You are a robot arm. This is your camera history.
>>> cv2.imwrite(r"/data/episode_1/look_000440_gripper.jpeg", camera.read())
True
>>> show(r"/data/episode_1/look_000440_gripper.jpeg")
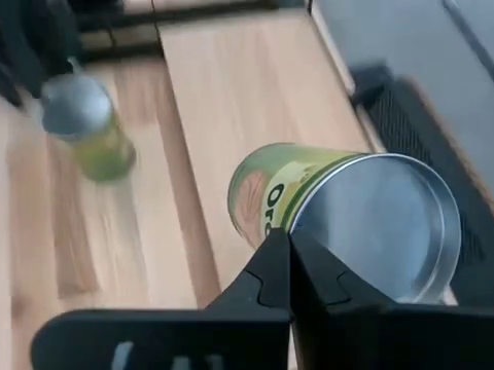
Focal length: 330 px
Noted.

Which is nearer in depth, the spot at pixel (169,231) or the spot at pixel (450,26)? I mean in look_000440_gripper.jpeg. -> The spot at pixel (169,231).
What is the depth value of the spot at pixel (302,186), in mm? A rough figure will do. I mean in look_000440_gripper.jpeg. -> 115 mm.
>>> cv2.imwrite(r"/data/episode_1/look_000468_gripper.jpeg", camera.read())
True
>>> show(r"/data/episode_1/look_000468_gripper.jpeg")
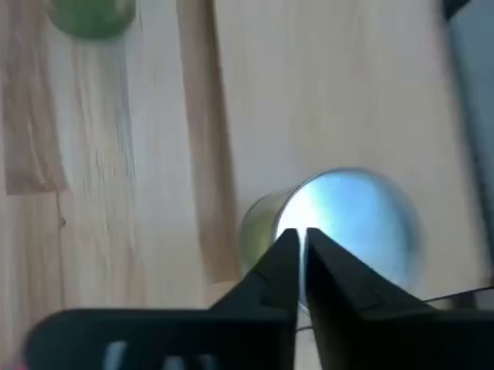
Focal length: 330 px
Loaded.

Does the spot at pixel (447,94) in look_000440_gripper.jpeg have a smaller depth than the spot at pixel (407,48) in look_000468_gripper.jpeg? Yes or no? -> No.
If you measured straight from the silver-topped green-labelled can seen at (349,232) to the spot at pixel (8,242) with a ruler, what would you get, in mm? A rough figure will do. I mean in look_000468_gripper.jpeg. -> 239 mm.
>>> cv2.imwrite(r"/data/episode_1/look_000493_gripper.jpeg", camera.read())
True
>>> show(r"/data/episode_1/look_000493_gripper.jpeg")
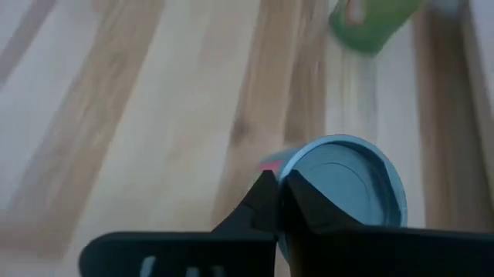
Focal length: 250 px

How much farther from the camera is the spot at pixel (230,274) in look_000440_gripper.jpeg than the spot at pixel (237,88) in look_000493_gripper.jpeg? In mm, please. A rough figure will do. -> 86 mm.
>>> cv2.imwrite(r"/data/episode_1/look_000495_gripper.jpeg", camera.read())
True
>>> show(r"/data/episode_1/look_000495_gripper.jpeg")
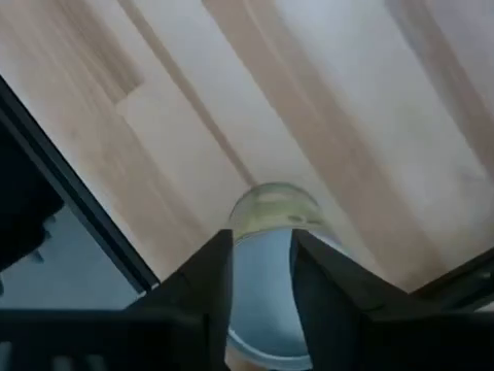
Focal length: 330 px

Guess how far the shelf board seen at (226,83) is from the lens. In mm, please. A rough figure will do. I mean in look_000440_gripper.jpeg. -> 382 mm.
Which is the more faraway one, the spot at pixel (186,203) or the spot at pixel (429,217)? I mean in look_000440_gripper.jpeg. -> The spot at pixel (186,203).
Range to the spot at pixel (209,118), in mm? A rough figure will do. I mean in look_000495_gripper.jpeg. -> 227 mm.
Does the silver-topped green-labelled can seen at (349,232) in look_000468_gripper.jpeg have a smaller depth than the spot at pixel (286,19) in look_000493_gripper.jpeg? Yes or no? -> Yes.
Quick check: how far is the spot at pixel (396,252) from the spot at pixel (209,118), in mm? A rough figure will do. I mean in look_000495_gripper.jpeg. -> 161 mm.
